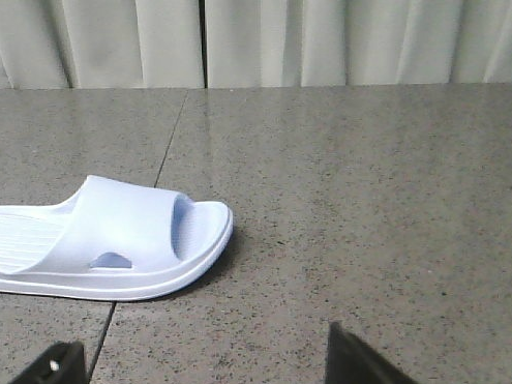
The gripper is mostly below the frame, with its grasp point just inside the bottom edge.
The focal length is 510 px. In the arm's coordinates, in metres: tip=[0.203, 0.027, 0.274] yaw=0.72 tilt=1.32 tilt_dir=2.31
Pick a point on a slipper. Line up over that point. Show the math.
Slipper: at (121, 240)
Where the gripper would land: below the picture
Gap right in the picture: about -0.069 m
Gap up in the picture: about 0.227 m
Picture right, in the arm's axes = (cos(yaw), sin(yaw)) = (cos(0.72), sin(0.72)) = (0.752, 0.659)
Picture up, in the arm's axes = (-sin(yaw), cos(yaw)) = (-0.659, 0.752)
Move = gap right * picture right + gap up * picture up = -0.069 * (0.752, 0.659) + 0.227 * (-0.659, 0.752) = (-0.201, 0.125) m
Goal = tip + move = (0.203, 0.027) + (-0.201, 0.125) = (0.002, 0.152) m
Distance to move = sqrt((-0.201)^2 + 0.125^2) = 0.237 m
Lined up already (within 0.02 m)? 0.237 >= 0.02, so no
